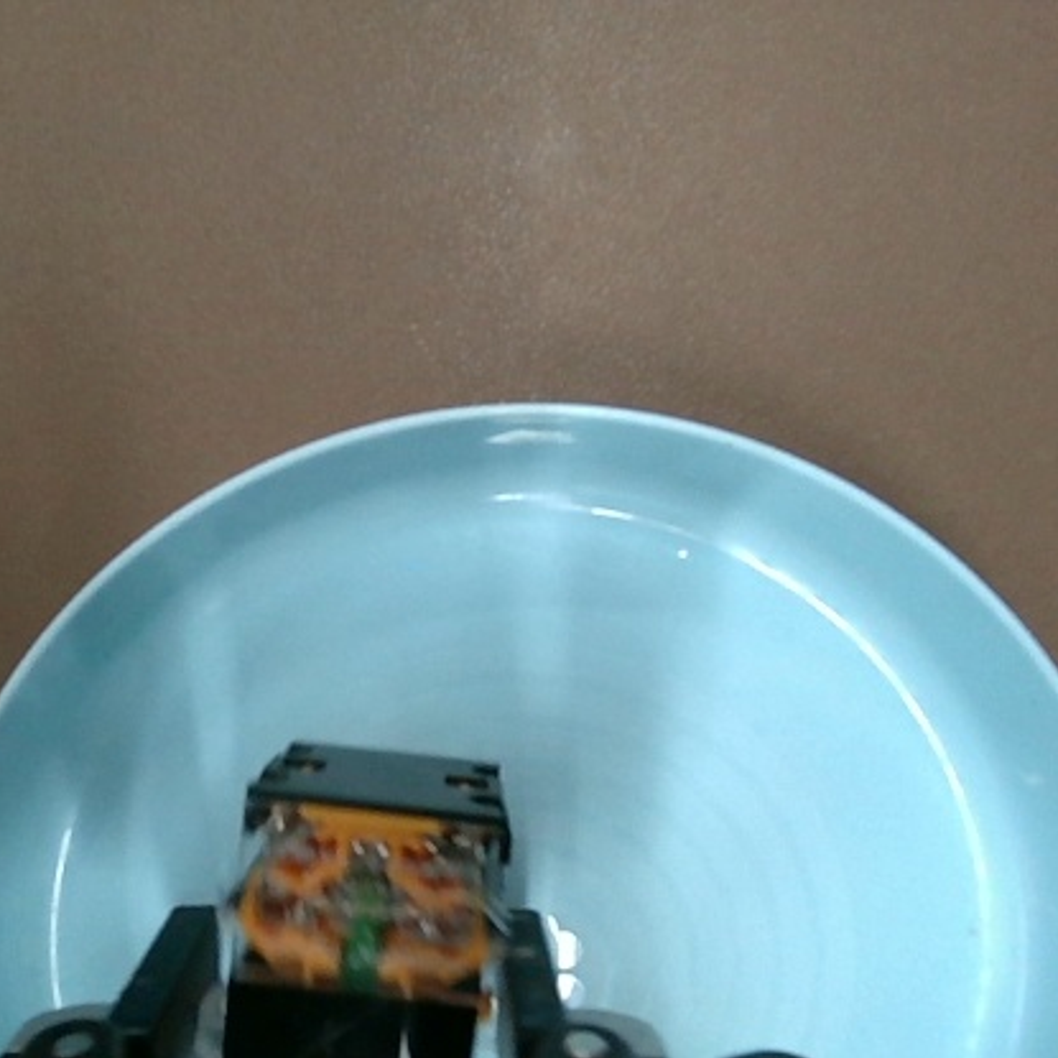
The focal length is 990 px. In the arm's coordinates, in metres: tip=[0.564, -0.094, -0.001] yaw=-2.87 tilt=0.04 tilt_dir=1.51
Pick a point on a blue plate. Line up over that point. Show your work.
Blue plate: pixel (824, 827)
Going straight down, the gripper lands at: (354, 996)
Gap right in the image ≈ 0.076 m
Gap up in the image ≈ 0.029 m
Image right, in the arm's axes = (cos(yaw), sin(yaw)) = (cos(-2.87), sin(-2.87)) = (-0.963, -0.268)
Image up, in the arm's axes = (-sin(yaw), cos(yaw)) = (0.268, -0.963)
Move = gap right · image right + gap up · image up = 0.076 · (-0.963, -0.268) + 0.029 · (0.268, -0.963) = (-0.065, -0.048) m
New position = tip + move = (0.564, -0.094) + (-0.065, -0.048) = (0.499, -0.142) m
Distance to move = √((-0.065)² + (-0.048)²) = 0.081 m
Already lined up (within 0.02 m)? 0.081 ≥ 0.02, so no
